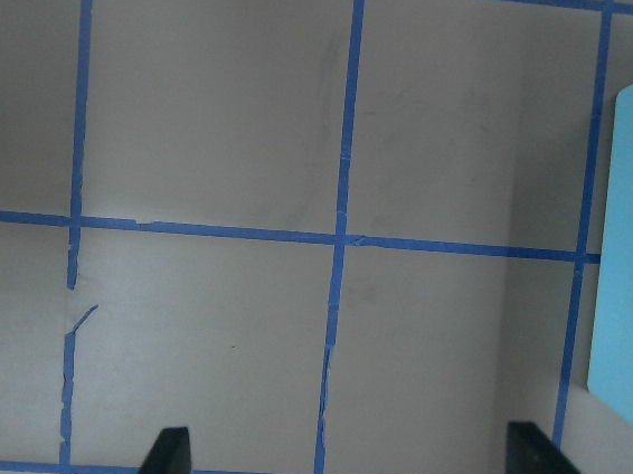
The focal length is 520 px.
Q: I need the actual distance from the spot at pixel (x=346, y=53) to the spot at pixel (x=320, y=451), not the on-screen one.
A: roughly 38.5cm
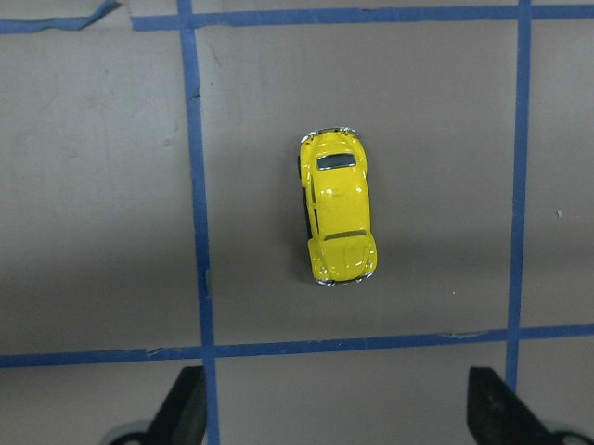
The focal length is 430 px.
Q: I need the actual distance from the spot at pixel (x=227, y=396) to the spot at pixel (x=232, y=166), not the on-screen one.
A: roughly 17.0cm
